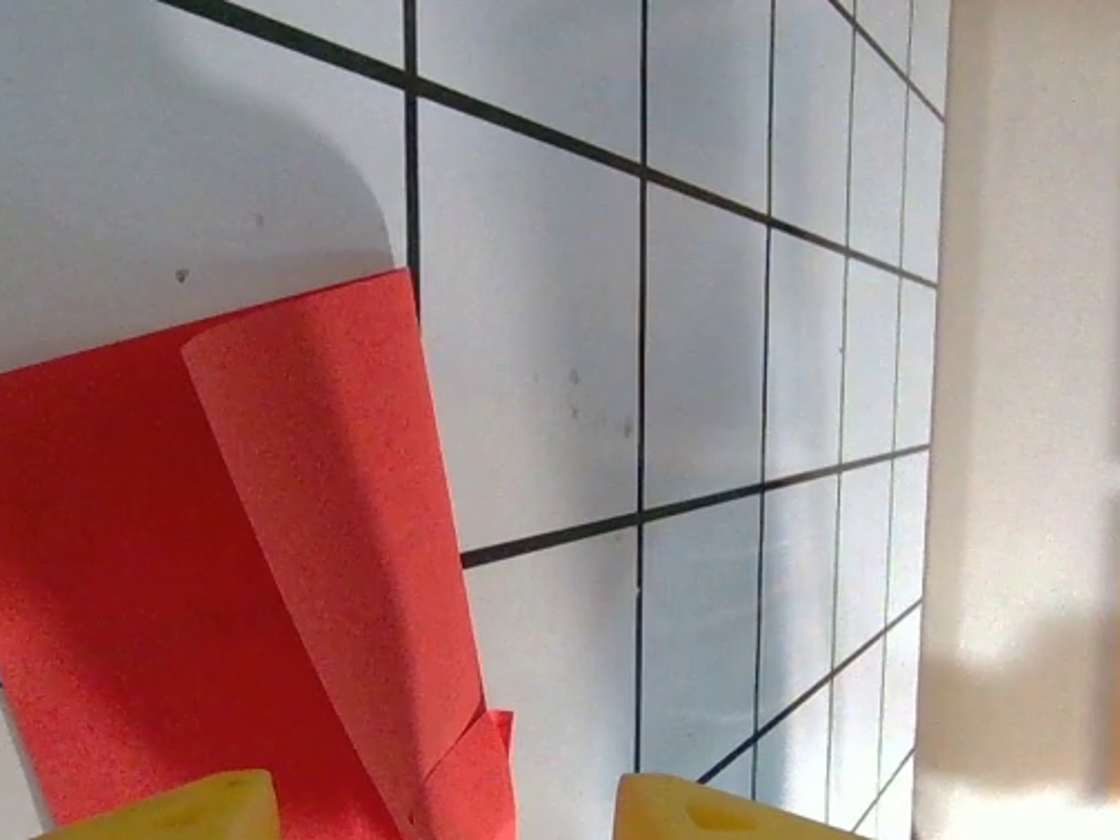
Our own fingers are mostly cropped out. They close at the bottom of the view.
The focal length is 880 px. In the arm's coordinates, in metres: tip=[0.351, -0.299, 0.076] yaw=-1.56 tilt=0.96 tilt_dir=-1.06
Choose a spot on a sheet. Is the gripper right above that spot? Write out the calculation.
Sheet: pixel (101, 601)
Spot straight below the gripper: (112, 701)
Gap right in the picture ≈ -0.002 m
Gap up in the picture ≈ 0.016 m
Picture right, in the arm's axes = (cos(yaw), sin(yaw)) = (cos(-1.56), sin(-1.56)) = (0.011, -1.000)
Picture up, in the arm's axes = (-sin(yaw), cos(yaw)) = (1.000, 0.011)
Move = gap right × picture right + gap up × picture up = -0.002 × (0.011, -1.000) + 0.016 × (1.000, 0.011) = (0.016, 0.002) m
Goal = tip + move = (0.351, -0.299) + (0.016, 0.002) = (0.367, -0.297) m
Length of the move = √(0.016² + 0.002²) = 0.016 m
Lined up (within 0.02 m)? 0.016 < 0.02, so yes
